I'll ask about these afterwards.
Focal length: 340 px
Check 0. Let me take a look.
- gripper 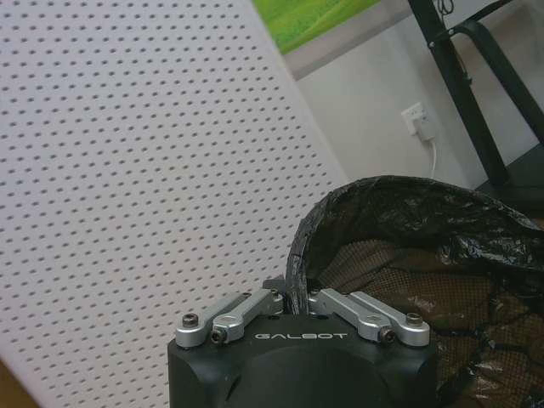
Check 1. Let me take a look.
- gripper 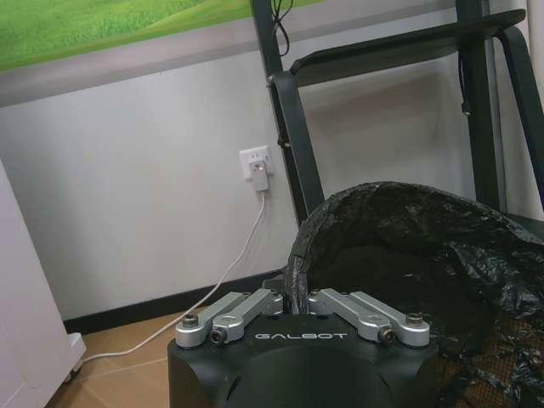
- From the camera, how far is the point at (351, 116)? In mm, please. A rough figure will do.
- 954 mm.
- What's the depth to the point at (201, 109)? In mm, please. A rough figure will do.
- 919 mm.
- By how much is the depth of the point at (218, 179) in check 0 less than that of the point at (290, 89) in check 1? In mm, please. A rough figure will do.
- 214 mm.
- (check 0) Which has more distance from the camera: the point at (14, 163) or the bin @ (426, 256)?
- The point at (14, 163).
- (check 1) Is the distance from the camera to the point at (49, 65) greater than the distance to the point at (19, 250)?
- Yes.
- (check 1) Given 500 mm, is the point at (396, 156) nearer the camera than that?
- No.
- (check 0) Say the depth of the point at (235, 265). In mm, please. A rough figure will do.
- 484 mm.
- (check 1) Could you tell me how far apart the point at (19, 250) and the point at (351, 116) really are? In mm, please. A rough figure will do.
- 860 mm.
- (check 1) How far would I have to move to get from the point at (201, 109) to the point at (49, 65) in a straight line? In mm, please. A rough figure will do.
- 402 mm.
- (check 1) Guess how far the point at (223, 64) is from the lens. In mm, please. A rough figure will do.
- 901 mm.
